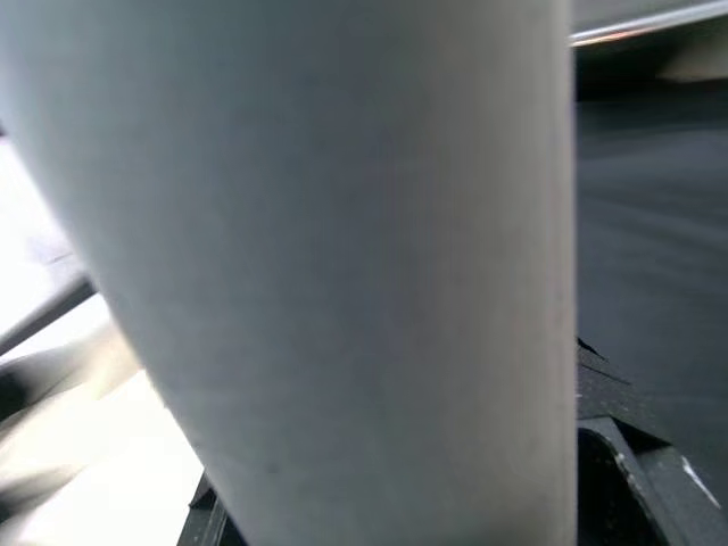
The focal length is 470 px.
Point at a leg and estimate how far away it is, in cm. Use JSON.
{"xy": [330, 262], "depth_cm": 4.9}
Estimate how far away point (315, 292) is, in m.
0.050
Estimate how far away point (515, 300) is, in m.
0.055
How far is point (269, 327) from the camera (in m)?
0.052
